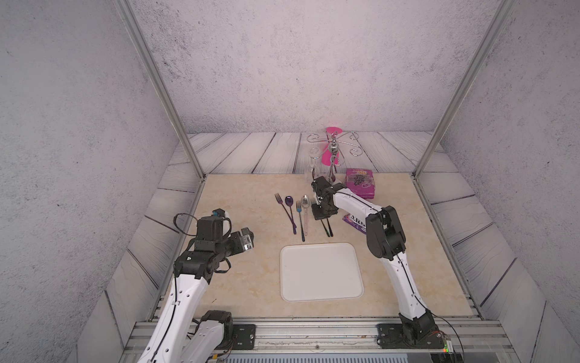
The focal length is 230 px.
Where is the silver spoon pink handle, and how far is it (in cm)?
(303, 201), 109.4 cm
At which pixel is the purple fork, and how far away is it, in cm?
(278, 197), 112.9 cm
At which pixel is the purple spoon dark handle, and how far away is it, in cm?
(289, 200), 110.9 cm
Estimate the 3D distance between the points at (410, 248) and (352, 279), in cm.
29.4
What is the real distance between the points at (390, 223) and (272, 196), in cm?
61.8
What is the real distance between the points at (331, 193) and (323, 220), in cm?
29.4
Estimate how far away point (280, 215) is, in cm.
107.4
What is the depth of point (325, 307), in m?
0.807
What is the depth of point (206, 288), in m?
0.510
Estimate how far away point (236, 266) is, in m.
0.910
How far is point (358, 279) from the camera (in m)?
0.867
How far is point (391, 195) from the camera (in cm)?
114.3
